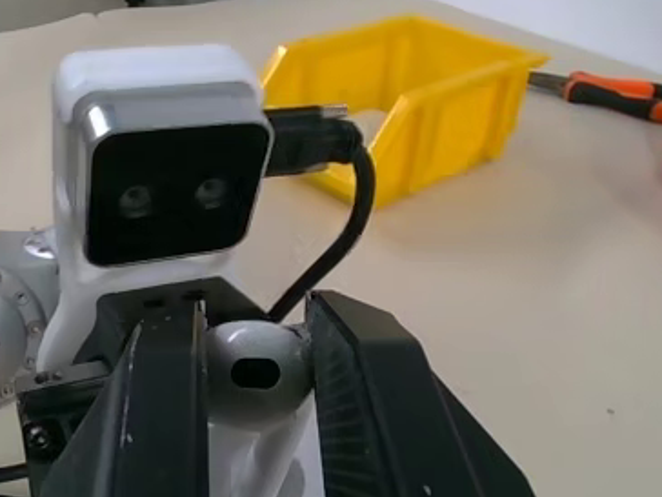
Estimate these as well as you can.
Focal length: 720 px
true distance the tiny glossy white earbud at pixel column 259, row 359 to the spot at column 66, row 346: 0.113 m
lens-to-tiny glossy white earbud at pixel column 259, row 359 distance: 0.098 m
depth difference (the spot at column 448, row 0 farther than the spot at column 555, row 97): 0.214 m
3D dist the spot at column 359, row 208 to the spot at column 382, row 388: 0.158 m
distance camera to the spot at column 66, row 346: 0.191 m
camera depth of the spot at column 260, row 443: 0.115 m
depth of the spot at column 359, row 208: 0.229 m
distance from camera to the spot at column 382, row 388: 0.073 m
